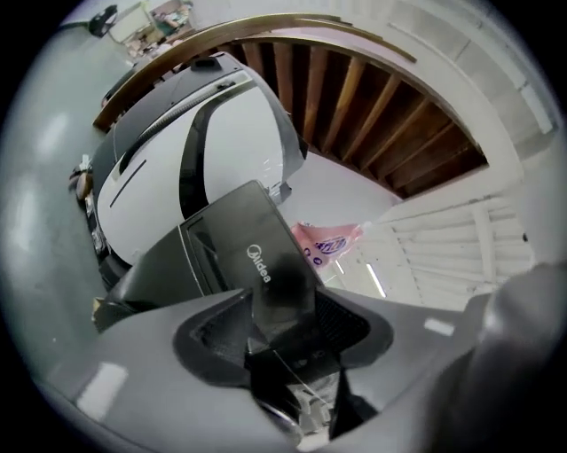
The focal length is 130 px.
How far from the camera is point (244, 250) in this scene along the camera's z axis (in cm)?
15.7

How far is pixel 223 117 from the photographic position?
11.89 inches

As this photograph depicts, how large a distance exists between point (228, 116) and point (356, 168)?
5.465 ft

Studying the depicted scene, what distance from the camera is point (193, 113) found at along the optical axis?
277 mm

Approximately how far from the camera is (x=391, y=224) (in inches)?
80.50

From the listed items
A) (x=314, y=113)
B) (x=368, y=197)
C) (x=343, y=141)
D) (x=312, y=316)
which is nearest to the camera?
(x=312, y=316)

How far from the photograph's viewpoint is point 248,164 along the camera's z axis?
0.369 m

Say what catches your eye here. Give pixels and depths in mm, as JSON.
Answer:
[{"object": "pouch", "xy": [326, 245], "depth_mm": 263}, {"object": "wooden stairs", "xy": [354, 106], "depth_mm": 825}, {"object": "detergent drawer", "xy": [256, 265], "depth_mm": 152}]

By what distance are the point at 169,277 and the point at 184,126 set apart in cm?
40.5

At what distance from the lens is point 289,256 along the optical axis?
153 mm

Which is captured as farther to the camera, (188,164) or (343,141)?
(343,141)

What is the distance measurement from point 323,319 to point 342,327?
0.025 meters

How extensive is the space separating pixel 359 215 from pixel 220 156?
1631 millimetres

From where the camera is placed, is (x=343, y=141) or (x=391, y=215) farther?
(x=391, y=215)

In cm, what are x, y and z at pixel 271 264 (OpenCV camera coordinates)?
(-1.4, 4.4, 15.2)

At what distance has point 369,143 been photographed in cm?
109.5

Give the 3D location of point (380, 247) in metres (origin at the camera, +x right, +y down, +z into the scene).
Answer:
(2.102, 0.473, 2.523)

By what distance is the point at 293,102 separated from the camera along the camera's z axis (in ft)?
3.442
